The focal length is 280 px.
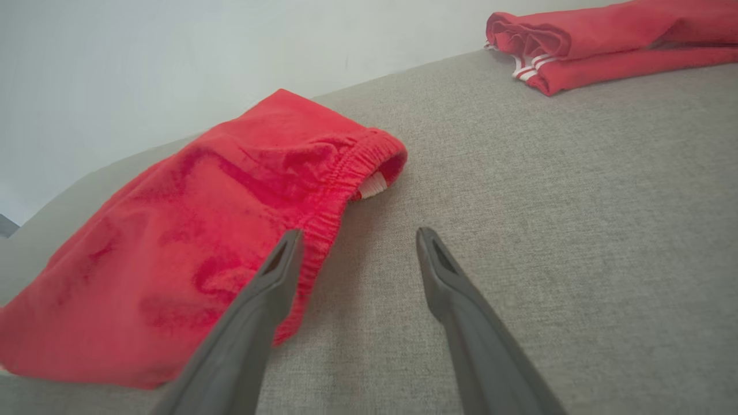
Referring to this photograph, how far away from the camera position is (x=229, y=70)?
55.8 cm

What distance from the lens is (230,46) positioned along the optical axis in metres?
0.530

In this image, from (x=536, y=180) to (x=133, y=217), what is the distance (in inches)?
8.58

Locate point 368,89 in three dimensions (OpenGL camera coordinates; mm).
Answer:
(0, 173, -346)

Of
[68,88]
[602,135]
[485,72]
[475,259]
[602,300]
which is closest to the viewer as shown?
[602,300]

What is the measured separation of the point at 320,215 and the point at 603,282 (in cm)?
12.9

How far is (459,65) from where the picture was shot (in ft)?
1.055

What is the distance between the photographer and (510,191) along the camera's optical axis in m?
0.162

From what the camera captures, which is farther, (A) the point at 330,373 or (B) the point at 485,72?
(B) the point at 485,72

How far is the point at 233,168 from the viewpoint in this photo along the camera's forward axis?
0.478 ft

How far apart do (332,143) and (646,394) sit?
0.166 metres

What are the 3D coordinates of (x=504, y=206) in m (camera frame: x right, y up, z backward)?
(0.075, 0.013, -0.155)

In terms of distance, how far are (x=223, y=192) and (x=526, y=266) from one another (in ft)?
0.500

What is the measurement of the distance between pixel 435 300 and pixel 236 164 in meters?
0.118

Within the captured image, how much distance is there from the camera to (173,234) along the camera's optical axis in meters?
0.138

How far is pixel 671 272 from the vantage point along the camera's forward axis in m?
0.112

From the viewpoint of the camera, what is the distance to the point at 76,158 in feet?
2.319

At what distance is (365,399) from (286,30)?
604 mm

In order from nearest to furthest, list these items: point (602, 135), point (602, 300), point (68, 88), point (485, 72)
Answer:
point (602, 300)
point (602, 135)
point (485, 72)
point (68, 88)

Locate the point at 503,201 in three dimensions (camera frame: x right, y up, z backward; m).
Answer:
(0.075, 0.016, -0.158)

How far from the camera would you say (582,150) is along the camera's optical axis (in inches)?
6.58

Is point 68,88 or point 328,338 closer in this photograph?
point 328,338

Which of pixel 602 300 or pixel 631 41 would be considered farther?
pixel 631 41
